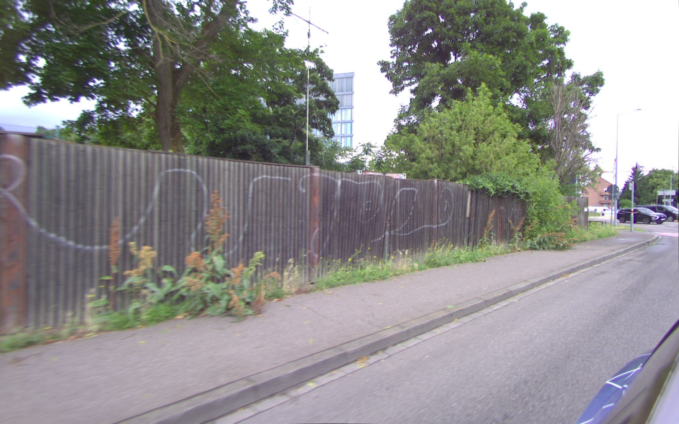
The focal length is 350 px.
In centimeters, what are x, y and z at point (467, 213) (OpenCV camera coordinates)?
(379, 16, 1002)

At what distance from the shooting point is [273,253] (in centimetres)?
572

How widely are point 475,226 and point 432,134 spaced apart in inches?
256

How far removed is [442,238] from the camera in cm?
890

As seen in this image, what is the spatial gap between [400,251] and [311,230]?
2592 mm

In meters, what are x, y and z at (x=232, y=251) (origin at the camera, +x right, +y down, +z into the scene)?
(-1.53, 0.63, 5.27)

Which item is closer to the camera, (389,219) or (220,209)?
(220,209)

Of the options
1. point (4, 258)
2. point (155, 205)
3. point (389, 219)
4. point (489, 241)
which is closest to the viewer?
point (4, 258)

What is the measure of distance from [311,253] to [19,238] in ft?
12.8

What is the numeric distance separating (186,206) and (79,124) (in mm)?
10198

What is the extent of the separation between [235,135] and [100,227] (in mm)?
20666

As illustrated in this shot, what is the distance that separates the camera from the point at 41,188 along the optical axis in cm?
383

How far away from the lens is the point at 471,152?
48.0ft

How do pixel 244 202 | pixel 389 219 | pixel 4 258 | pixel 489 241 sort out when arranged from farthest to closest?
pixel 489 241 → pixel 389 219 → pixel 244 202 → pixel 4 258

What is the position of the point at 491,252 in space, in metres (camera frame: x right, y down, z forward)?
(4.53, 1.23, 10.15)

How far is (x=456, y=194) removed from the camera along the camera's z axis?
31.3ft

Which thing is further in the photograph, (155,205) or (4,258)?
(155,205)

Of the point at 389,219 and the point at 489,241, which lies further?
the point at 489,241

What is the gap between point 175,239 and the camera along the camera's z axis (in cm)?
474

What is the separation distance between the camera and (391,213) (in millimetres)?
7755

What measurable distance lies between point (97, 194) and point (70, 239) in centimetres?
56

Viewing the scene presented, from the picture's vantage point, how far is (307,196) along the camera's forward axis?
6.17m

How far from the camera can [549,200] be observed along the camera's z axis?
13.7 m
